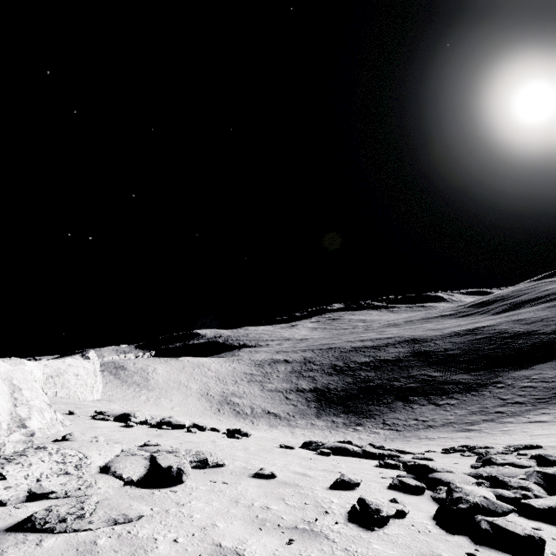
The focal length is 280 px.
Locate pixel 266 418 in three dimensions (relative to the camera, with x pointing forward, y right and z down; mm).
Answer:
(51500, -2173, 25991)

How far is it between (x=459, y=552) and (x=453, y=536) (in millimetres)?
499

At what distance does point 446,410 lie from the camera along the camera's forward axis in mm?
39969

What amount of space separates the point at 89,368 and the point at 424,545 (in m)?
51.8

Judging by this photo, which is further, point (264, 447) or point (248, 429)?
point (248, 429)

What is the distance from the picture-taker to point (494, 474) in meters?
5.36

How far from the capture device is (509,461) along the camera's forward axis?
8.46 m

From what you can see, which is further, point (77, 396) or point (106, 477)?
point (77, 396)

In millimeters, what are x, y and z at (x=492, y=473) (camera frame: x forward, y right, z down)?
(5824, 4486, 4086)

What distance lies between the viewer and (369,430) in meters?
40.8

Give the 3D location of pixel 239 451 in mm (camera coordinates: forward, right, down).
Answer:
(8727, -1214, 5440)

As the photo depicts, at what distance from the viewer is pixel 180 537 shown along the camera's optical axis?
9.23 feet

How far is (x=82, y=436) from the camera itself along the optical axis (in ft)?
22.6

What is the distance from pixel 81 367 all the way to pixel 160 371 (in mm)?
28732

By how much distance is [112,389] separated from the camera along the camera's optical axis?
51625 millimetres

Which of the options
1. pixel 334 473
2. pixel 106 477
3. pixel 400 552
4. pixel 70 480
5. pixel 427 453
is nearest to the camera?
pixel 400 552

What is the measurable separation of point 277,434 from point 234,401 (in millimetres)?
21432

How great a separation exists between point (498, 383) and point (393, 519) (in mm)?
54316

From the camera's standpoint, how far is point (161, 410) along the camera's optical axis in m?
45.8

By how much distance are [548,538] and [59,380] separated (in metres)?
47.5

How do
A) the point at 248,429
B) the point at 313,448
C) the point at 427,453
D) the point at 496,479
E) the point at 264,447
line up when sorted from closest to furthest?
the point at 496,479 < the point at 264,447 < the point at 313,448 < the point at 427,453 < the point at 248,429

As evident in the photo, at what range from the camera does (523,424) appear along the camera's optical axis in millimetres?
27297

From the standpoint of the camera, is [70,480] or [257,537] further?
[70,480]
